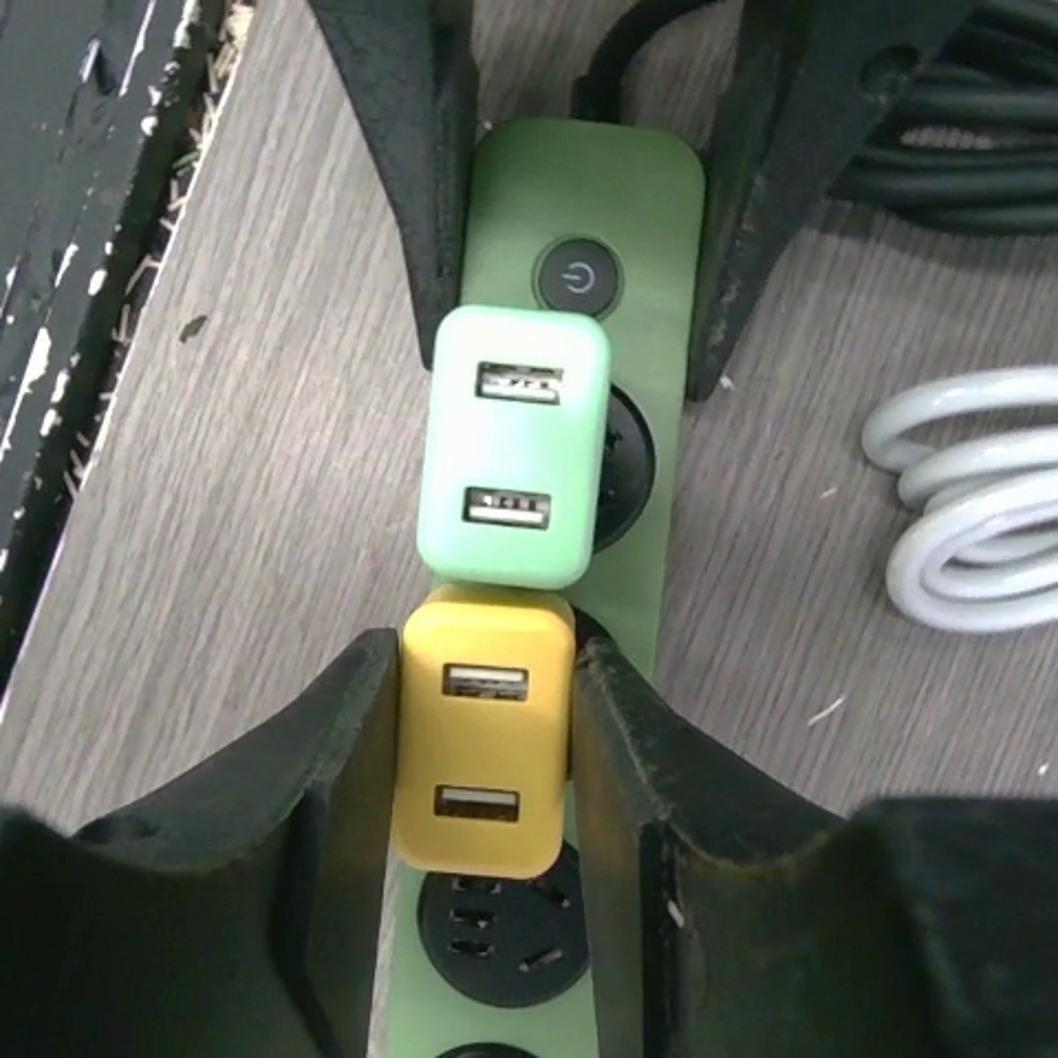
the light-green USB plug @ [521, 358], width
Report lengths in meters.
Roughly 0.025m.
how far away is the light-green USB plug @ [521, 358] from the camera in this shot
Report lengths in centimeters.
Roughly 13.3cm.
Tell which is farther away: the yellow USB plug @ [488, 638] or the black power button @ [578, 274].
The black power button.
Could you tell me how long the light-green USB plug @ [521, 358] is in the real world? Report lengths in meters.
Roughly 0.039m.
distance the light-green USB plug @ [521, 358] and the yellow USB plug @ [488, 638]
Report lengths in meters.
Roughly 0.040m.
